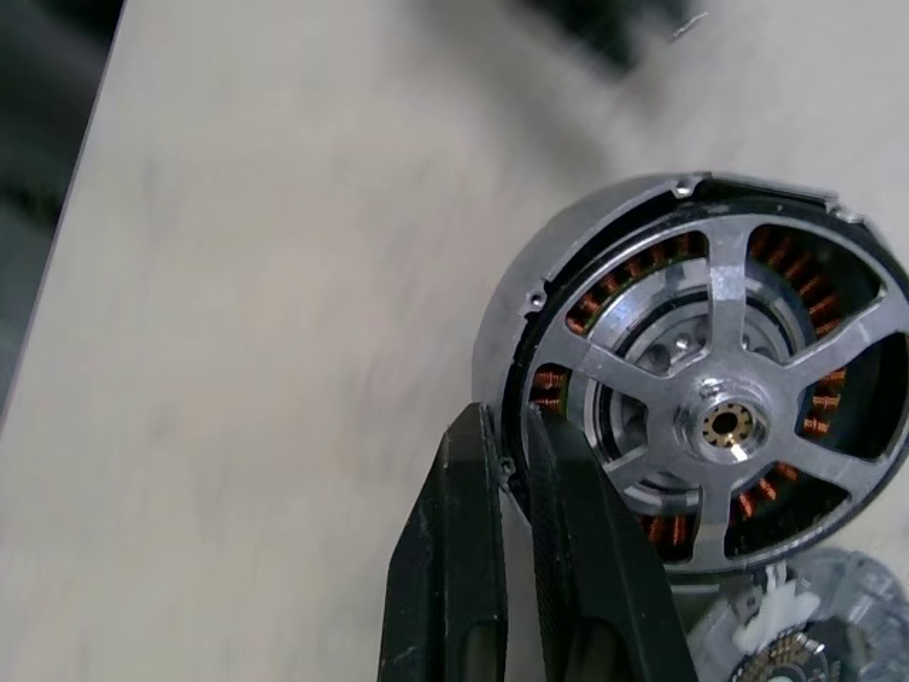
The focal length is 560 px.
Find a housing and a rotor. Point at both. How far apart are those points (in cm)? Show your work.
Housing: pixel (706, 372), depth ≈ 9.1 cm
Rotor: pixel (725, 421), depth ≈ 9.5 cm
Difference in the image plane ≈ 1.0 cm
Depth difference = 9.5 - 9.1 = 0.4 cm
Total distance = sqrt(difference in the image plane^2 + depth difference^2) = sqrt(1.0^2 + 0.4^2) = 1.1 cm
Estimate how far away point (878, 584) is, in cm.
15.0
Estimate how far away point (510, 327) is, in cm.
9.6
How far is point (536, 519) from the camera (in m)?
0.080
